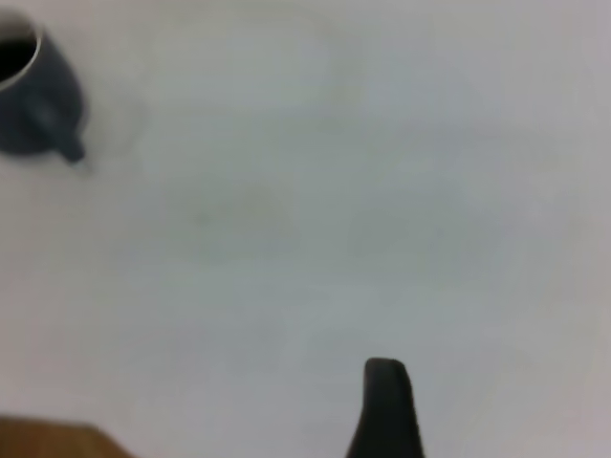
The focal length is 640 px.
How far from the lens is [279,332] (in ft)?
1.55

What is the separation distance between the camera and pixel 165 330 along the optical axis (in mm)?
471

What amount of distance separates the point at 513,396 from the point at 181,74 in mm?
375

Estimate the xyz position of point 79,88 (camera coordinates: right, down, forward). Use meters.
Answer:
(-0.185, -0.115, 0.521)

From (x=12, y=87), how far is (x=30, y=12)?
179 millimetres

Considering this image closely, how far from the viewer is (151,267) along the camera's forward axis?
491 mm

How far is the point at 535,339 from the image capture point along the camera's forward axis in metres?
0.47

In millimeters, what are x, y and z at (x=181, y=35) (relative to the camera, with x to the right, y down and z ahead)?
(-112, -176, 577)

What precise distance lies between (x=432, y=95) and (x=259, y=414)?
30.3 cm

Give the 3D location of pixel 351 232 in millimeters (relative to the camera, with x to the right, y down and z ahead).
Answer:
(37, 2, 505)

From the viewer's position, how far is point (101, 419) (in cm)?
44.5

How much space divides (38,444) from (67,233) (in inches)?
6.23

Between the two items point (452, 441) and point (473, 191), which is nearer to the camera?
point (452, 441)

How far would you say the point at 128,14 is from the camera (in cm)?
58.6

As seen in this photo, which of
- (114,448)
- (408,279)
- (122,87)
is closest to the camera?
(114,448)

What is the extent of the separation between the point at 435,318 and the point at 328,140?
171mm

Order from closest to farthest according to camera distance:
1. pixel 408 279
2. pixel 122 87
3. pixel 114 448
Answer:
1. pixel 114 448
2. pixel 408 279
3. pixel 122 87

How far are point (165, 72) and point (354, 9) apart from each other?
0.18 metres

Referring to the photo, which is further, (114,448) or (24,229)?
(24,229)

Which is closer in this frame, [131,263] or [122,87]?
[131,263]

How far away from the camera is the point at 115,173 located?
52.2cm

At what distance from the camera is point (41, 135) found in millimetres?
487

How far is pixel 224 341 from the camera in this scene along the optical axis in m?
0.47
